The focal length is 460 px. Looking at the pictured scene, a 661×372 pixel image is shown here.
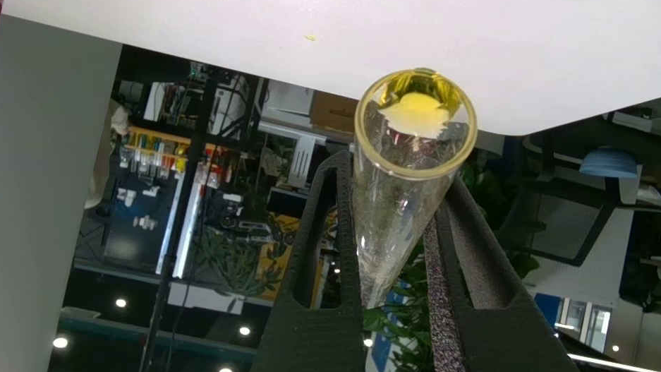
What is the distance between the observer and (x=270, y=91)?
2.74 m

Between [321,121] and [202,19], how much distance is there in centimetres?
212.4

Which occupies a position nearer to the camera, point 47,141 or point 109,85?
point 47,141

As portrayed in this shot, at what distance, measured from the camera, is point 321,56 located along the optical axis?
0.36 m

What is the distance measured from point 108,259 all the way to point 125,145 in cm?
234.1

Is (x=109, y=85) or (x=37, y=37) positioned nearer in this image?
(x=37, y=37)

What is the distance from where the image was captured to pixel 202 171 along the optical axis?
220.5 centimetres

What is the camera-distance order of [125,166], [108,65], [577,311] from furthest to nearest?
[577,311], [125,166], [108,65]

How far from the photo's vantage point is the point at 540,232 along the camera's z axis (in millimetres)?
2292

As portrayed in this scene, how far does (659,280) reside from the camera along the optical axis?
2742 millimetres

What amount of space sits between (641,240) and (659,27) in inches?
125.89

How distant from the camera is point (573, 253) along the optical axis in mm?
2297

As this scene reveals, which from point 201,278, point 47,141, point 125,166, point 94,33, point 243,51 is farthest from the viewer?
point 201,278

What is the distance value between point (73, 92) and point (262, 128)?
6.672 feet

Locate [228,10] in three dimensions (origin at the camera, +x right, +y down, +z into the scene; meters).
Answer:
(-0.069, -0.118, 0.310)

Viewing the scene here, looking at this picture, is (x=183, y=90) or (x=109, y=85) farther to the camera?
(x=183, y=90)

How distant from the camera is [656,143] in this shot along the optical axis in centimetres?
163.2

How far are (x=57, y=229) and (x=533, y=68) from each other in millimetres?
837

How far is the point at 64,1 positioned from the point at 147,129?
175.8cm

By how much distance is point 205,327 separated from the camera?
4173mm

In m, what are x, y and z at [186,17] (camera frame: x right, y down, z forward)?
(-0.108, -0.127, 0.345)

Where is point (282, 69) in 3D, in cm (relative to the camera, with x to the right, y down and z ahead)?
(-4.4, -10.9, 42.8)

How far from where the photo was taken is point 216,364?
416.9 centimetres
